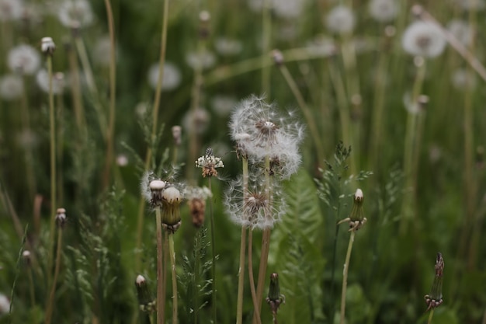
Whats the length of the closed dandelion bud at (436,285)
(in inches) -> 1.3in
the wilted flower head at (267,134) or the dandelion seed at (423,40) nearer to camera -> the wilted flower head
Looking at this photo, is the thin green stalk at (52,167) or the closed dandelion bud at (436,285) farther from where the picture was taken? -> the thin green stalk
